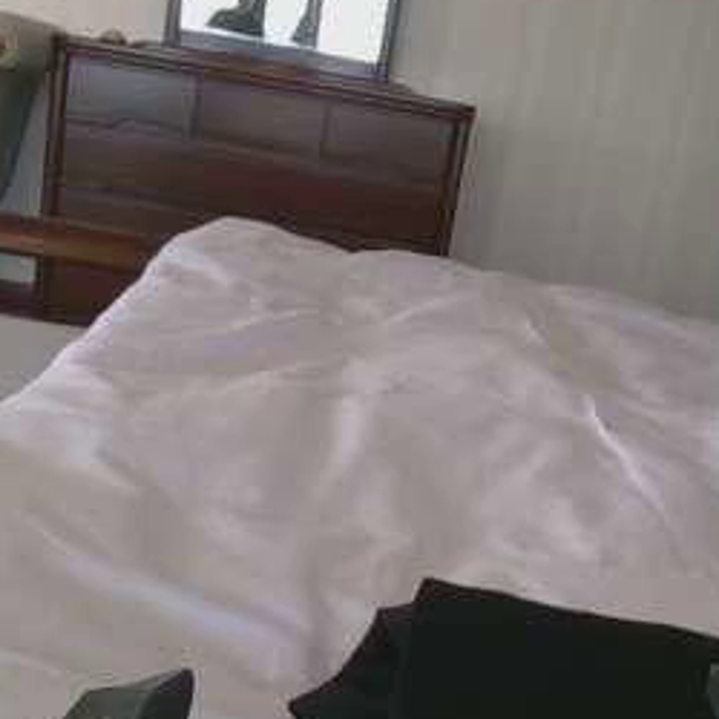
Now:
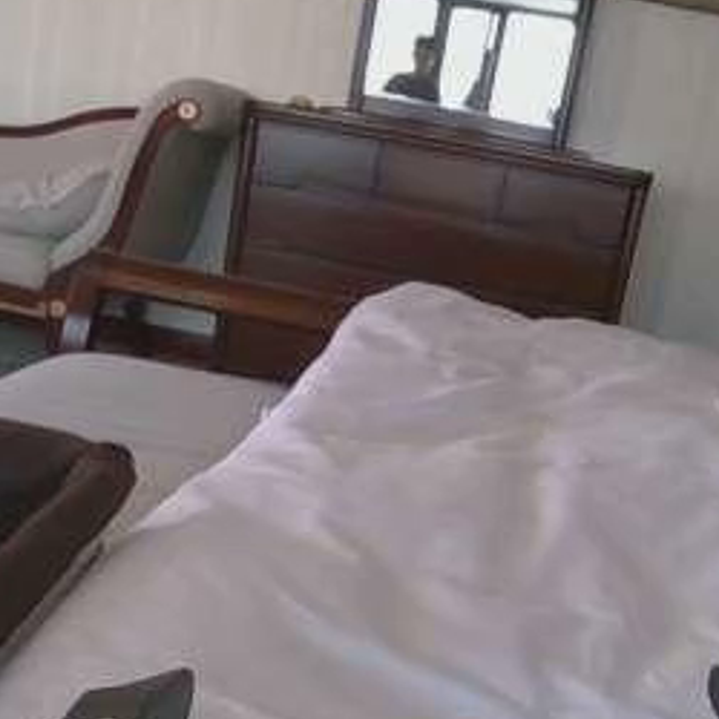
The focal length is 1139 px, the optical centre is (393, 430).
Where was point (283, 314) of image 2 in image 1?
[100, 256]
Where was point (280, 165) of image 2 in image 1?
[94, 102]
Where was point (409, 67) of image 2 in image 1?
[232, 2]
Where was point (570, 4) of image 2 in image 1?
out of view
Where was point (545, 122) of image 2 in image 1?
[368, 56]
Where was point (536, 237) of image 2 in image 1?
[361, 173]
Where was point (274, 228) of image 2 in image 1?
[91, 169]
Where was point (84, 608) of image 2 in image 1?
out of view
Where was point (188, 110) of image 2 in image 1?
out of view
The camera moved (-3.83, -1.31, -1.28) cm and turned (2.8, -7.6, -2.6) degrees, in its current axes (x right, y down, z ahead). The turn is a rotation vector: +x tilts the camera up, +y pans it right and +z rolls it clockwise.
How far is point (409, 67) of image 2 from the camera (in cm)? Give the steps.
Same point in image 1: (232, 2)
Lens distortion: small
Without the rotation = (232, 2) rotated by (-2.8, 7.6, 2.6) degrees = (403, 65)
Shift in x = 403 - 409 = -6 px, too small to triangulate
Depth by eye ~ 355.5 cm
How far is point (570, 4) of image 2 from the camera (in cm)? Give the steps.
Same point in image 1: out of view, so can't triangulate
Depth by eye ~ 347.3 cm
